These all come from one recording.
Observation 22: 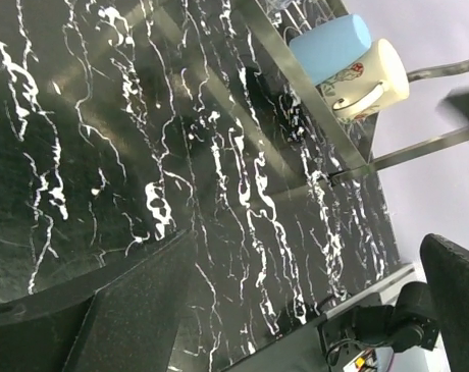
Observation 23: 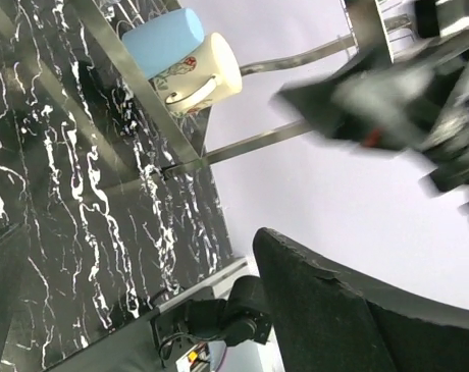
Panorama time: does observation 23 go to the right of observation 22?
yes

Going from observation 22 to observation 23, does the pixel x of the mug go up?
no

